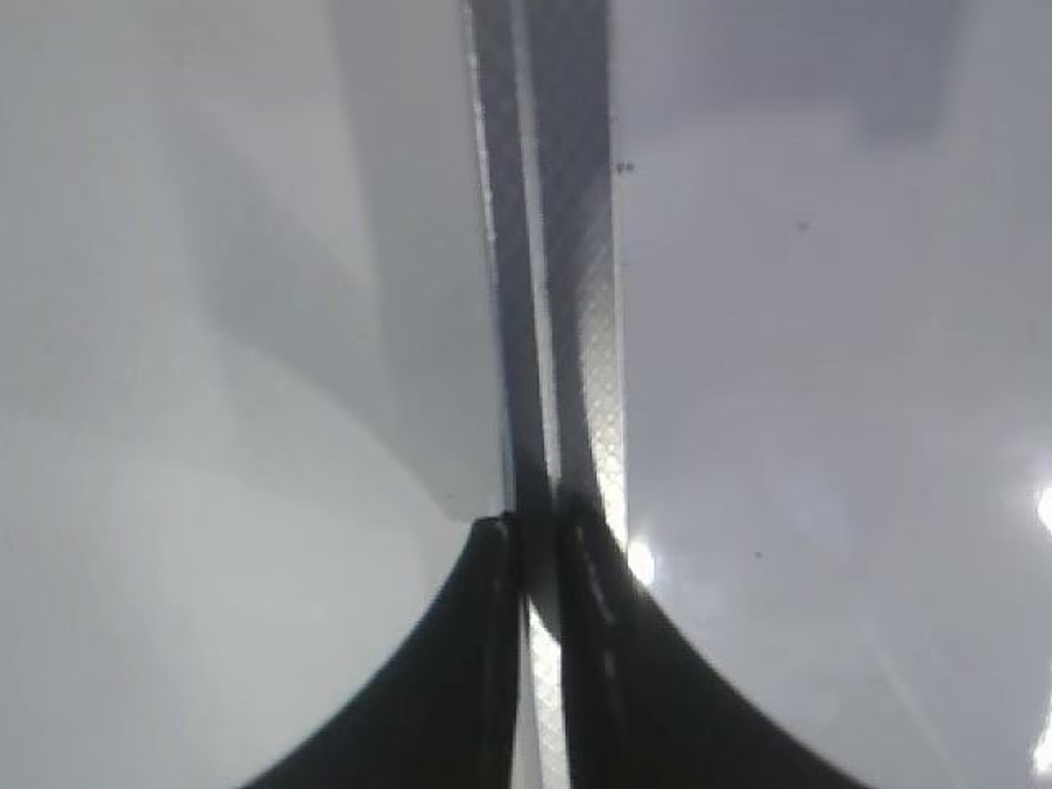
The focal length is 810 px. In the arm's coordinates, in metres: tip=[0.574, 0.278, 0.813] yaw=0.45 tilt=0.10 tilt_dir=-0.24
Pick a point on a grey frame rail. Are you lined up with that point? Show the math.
Grey frame rail: at (567, 247)
Spot straight below the gripper: (539, 570)
Error right in the image ≈ 0.003 m
Error up in the image ≈ 0.053 m
Image right, in the arm's axes = (cos(yaw), sin(yaw)) = (cos(0.45), sin(0.45)) = (0.900, 0.435)
Image up, in the arm's axes = (-sin(yaw), cos(yaw)) = (-0.435, 0.900)
Move = error right × image right + error up × image up = 0.003 × (0.900, 0.435) + 0.053 × (-0.435, 0.900) = (-0.020, 0.049) m
Target = tip + move = (0.574, 0.278) + (-0.020, 0.049) = (0.554, 0.327) m
Length of the move = √((-0.020)² + 0.049²) = 0.053 m
Lined up (within 0.02 m)? 0.053 ≥ 0.02, so no
